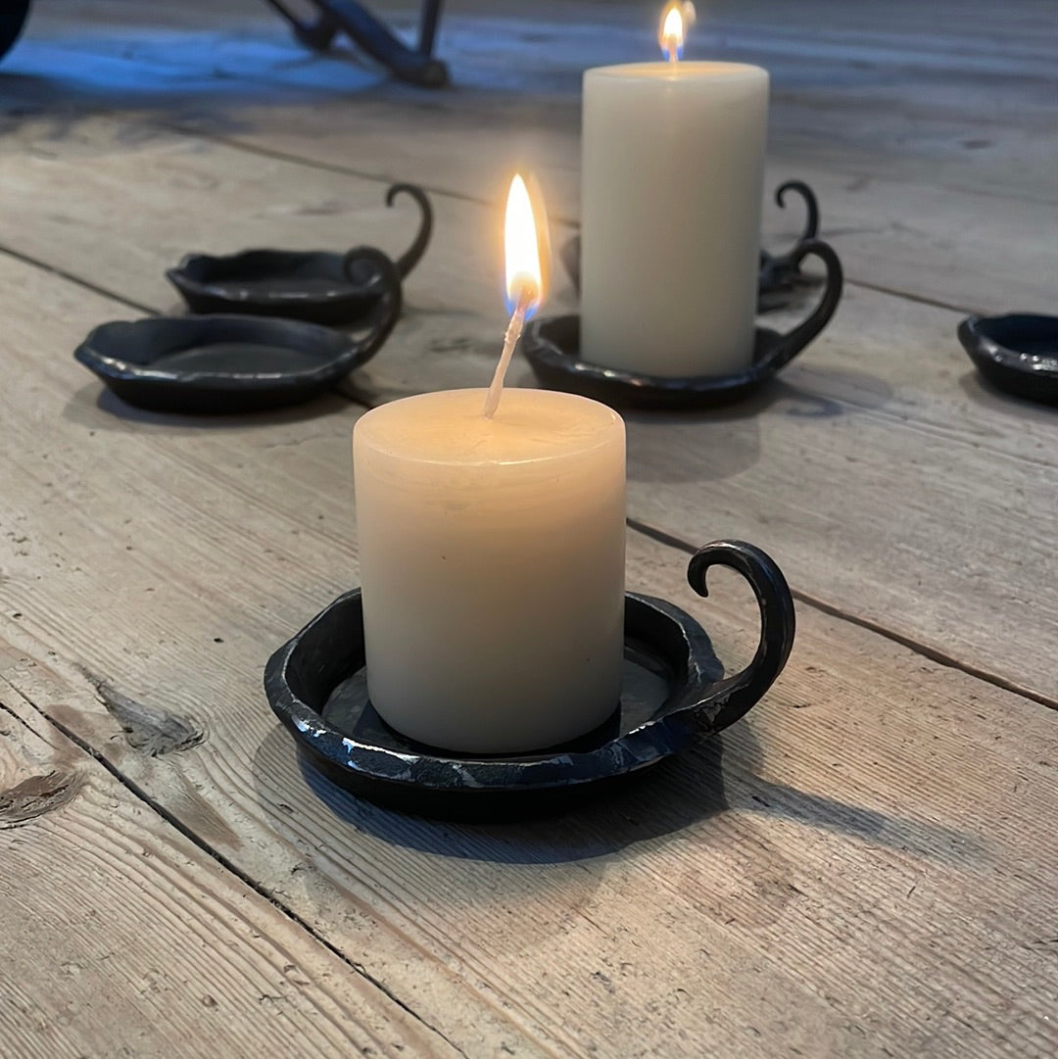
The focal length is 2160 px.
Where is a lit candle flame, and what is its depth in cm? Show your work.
Location: (518, 277)
Endpoints: (491, 417), (520, 175)
Size in the image = √((520 - 491)² + (417 - 175)²) = 244 px
Actual size ≈ 6.2 cm
Distance = focal length · actual size / size in the image = 2160 · 6.2 / 244 = 54.9 cm
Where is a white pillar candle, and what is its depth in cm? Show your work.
Location: (493, 567)
Endpoints: (483, 390), (499, 752)
Size in the image = √((499 - 483)² + (752 - 390)²) = 362 px
Actual size ≈ 8.9 cm
Distance = focal length · actual size / size in the image = 2160 · 8.9 / 362 = 53.1 cm
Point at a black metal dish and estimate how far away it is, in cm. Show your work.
Location: (549, 774)
Endpoints: (299, 745), (786, 655)
Size in the image = √((786 - 299)² + (745 - 655)²) = 495 px
Actual size ≈ 12.1 cm
Distance = focal length · actual size / size in the image = 2160 · 12.1 / 495 = 52.8 cm
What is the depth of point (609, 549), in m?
0.540
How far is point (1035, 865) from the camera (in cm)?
51.7
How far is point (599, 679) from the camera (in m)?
0.545
